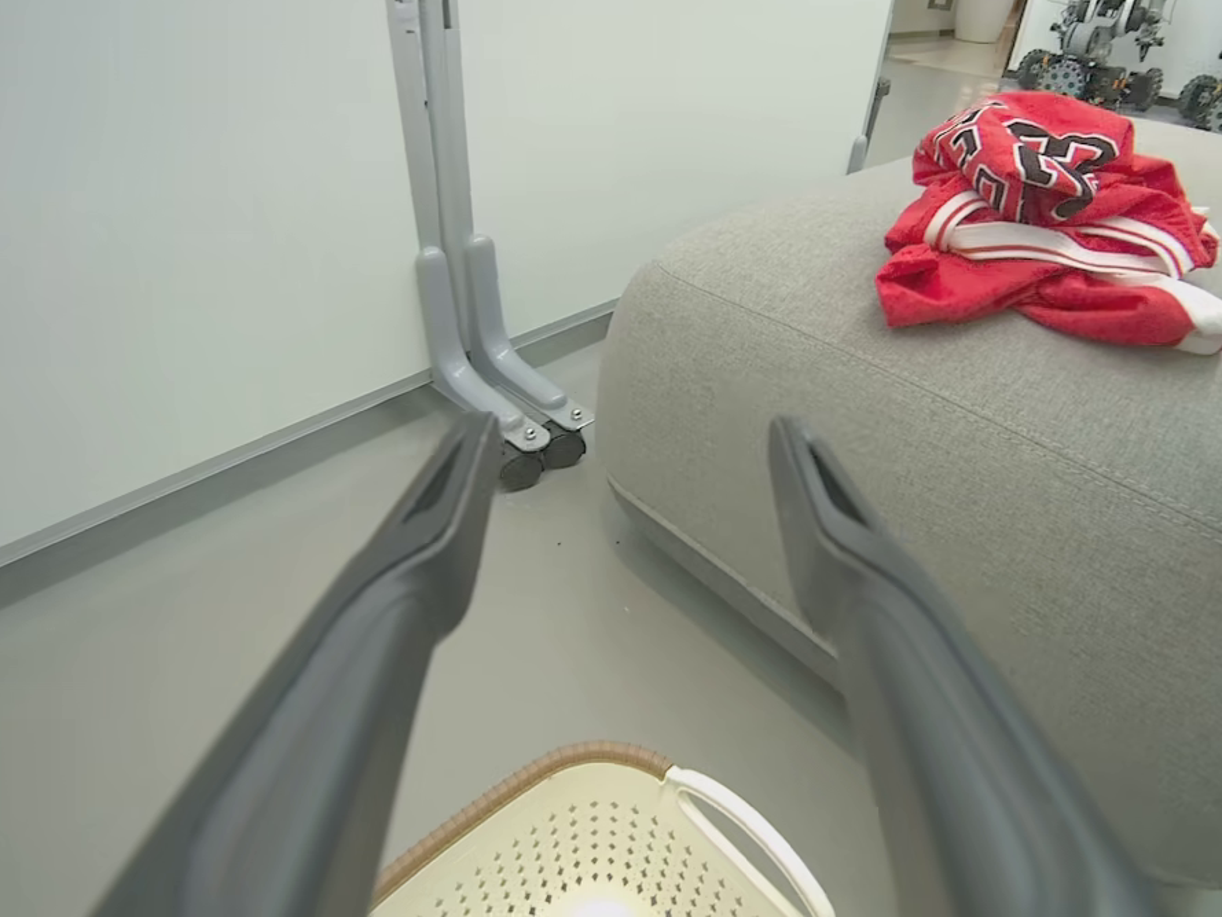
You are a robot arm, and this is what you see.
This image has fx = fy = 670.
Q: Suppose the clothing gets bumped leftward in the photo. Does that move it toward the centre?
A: yes
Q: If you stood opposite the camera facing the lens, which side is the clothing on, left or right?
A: left
